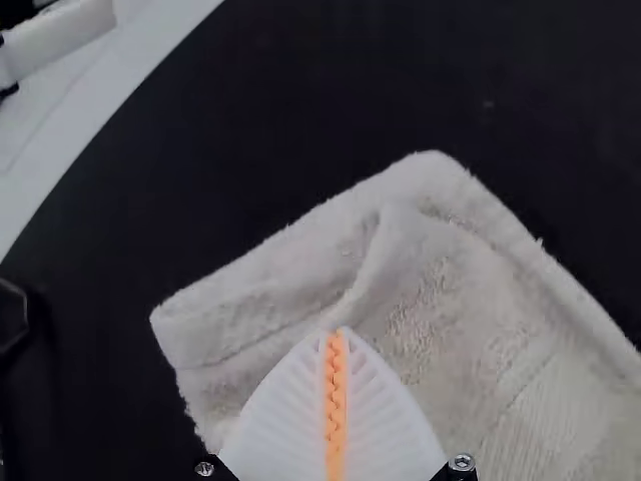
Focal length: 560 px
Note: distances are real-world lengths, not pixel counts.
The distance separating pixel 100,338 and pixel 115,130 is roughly 18.0 centimeters.
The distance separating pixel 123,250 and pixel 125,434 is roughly 11.0 centimeters.
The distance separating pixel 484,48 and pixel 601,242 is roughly 10.9 centimeters.
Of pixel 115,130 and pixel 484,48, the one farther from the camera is pixel 115,130.
